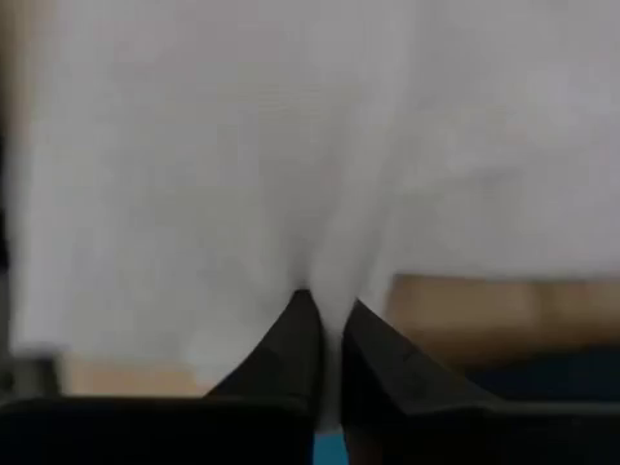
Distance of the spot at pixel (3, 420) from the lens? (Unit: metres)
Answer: 0.034
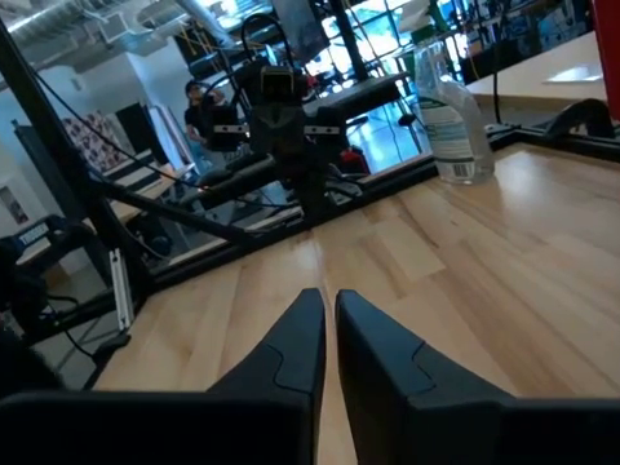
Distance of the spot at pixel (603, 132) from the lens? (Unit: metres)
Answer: 0.612
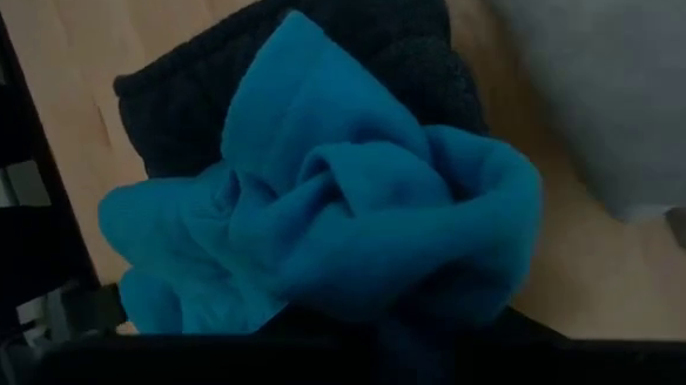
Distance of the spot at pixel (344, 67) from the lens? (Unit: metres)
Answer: 0.086
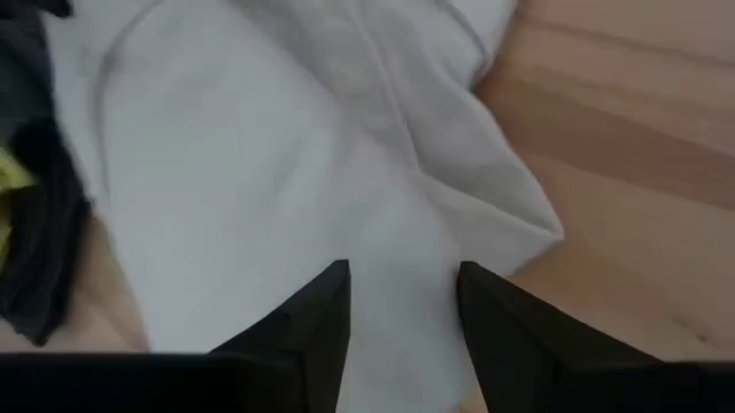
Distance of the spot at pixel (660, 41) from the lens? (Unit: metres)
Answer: 0.132
